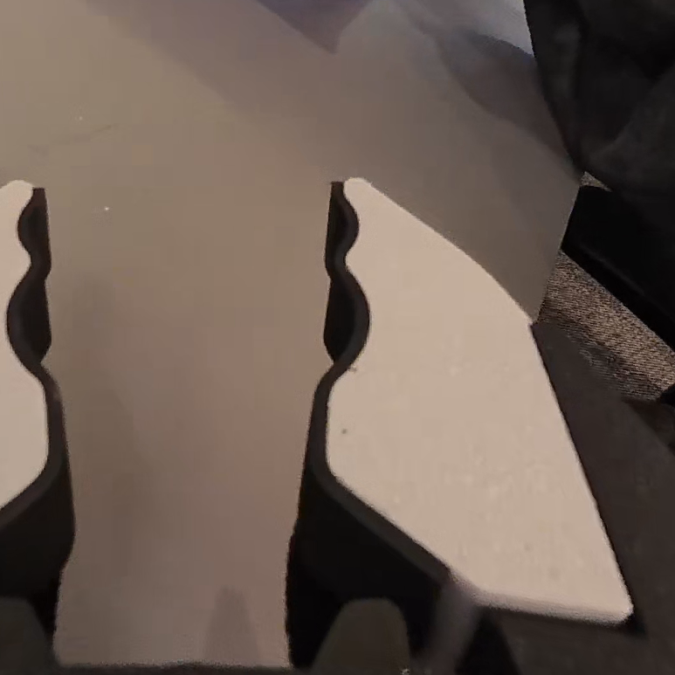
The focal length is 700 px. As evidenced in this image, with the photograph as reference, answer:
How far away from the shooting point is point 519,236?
1.234ft

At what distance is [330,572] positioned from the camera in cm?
8.0

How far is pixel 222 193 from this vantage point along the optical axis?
286 mm

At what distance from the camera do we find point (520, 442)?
0.083 m

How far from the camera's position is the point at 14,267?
9.3 centimetres

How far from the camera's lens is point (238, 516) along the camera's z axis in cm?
22.9

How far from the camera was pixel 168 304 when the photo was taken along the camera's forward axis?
0.813 ft

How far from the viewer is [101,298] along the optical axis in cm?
23.5
